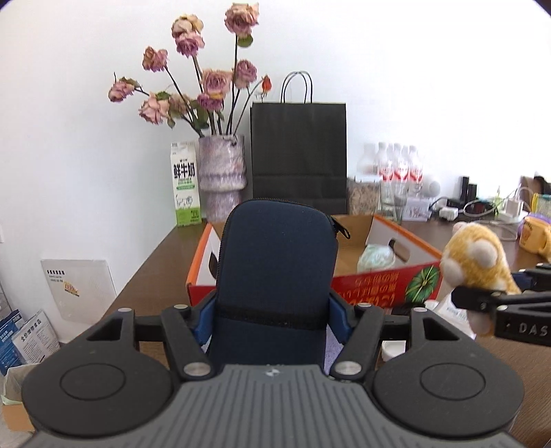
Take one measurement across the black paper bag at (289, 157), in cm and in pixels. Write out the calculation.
Actual size ≈ 24.8 cm
Edges: (251, 157), (346, 157)
Size in pixels = 346 - 251 = 95 px
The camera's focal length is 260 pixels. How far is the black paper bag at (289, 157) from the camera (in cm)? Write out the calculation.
Distance from the camera = focal length * actual size / size in pixels = 260 * 24.8 / 95 = 67.9 cm
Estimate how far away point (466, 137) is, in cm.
75.1
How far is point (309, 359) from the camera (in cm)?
12.1
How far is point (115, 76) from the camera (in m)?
0.617
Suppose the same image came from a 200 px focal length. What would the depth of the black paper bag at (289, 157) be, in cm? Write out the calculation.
Distance from the camera = focal length * actual size / size in pixels = 200 * 24.8 / 95 = 52.2 cm
